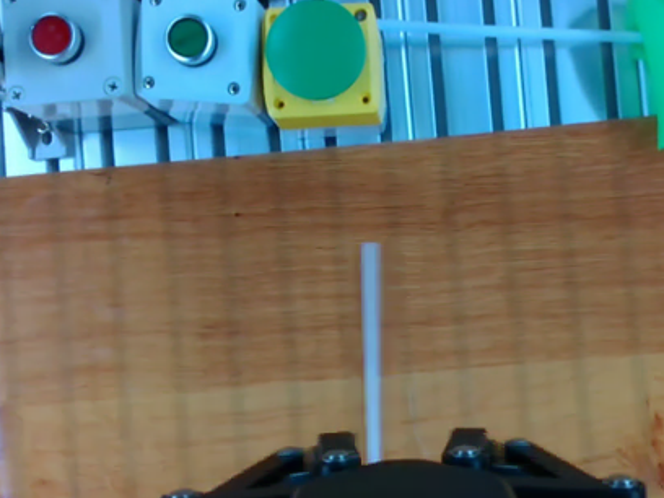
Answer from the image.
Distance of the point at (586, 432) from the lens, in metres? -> 0.492 m
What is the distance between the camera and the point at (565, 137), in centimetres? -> 50.2 cm
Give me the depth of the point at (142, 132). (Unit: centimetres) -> 55.0 cm
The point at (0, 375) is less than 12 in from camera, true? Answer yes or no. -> No
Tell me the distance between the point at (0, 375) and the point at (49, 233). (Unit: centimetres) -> 10.7 cm
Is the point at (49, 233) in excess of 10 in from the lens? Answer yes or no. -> Yes
